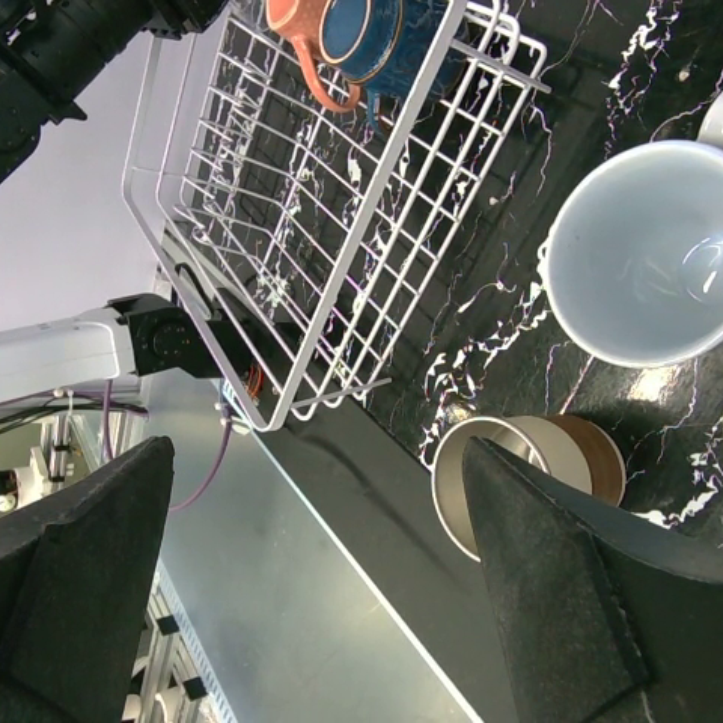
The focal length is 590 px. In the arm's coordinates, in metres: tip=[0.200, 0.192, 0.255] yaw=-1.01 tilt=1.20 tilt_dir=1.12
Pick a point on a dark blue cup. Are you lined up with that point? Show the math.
Dark blue cup: at (375, 41)
Going straight down, the gripper lands at: (709, 415)
Gap right in the picture ≈ -0.129 m
Gap up in the picture ≈ 0.221 m
Picture right, in the arm's axes = (cos(yaw), sin(yaw)) = (cos(-1.01), sin(-1.01)) = (0.532, -0.847)
Picture up, in the arm's axes = (-sin(yaw), cos(yaw)) = (0.847, 0.532)
Move = gap right · picture right + gap up · picture up = -0.129 · (0.532, -0.847) + 0.221 · (0.847, 0.532) = (0.119, 0.227) m
Target = tip + move = (0.200, 0.192) + (0.119, 0.227) = (0.319, 0.419) m
Length of the move = √(0.119² + 0.227²) = 0.256 m
Lined up (within 0.02 m)? 0.256 ≥ 0.02, so no
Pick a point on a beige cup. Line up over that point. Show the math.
Beige cup: at (564, 445)
Going straight down, the gripper lands at: (709, 415)
Gap right in the picture ≈ -0.048 m
Gap up in the picture ≈ -0.015 m
Picture right, in the arm's axes = (cos(yaw), sin(yaw)) = (cos(-1.01), sin(-1.01)) = (0.532, -0.847)
Picture up, in the arm's axes = (-sin(yaw), cos(yaw)) = (0.847, 0.532)
Move = gap right · picture right + gap up · picture up = -0.048 · (0.532, -0.847) + (-0.015) · (0.847, 0.532) = (-0.038, 0.033) m
Target = tip + move = (0.200, 0.192) + (-0.038, 0.033) = (0.162, 0.225) m
Length of the move = √((-0.038)² + 0.033²) = 0.050 m
Lined up before the move (within 0.02 m)? 0.050 ≥ 0.02, so no
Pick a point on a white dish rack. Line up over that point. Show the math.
White dish rack: at (326, 222)
Going straight down, the gripper lands at: (709, 415)
Gap right in the picture ≈ -0.311 m
Gap up in the picture ≈ 0.172 m
Picture right, in the arm's axes = (cos(yaw), sin(yaw)) = (cos(-1.01), sin(-1.01)) = (0.532, -0.847)
Picture up, in the arm's axes = (-sin(yaw), cos(yaw)) = (0.847, 0.532)
Move = gap right · picture right + gap up · picture up = -0.311 · (0.532, -0.847) + 0.172 · (0.847, 0.532) = (-0.020, 0.355) m
Target = tip + move = (0.200, 0.192) + (-0.020, 0.355) = (0.180, 0.547) m
Length of the move = √((-0.020)² + 0.355²) = 0.356 m
Lined up before the move (within 0.02 m)? 0.356 ≥ 0.02, so no
